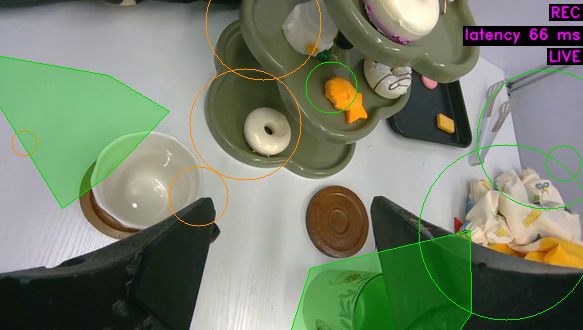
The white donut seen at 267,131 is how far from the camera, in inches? 16.8 in
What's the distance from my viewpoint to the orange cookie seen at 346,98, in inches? 13.3 in
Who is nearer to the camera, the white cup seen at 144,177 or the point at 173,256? The point at 173,256
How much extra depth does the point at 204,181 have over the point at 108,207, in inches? 5.8 in
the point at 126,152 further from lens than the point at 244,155 No
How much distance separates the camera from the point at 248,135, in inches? 15.8 in
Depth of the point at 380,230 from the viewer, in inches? 5.2 in
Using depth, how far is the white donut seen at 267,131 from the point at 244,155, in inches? 1.9 in
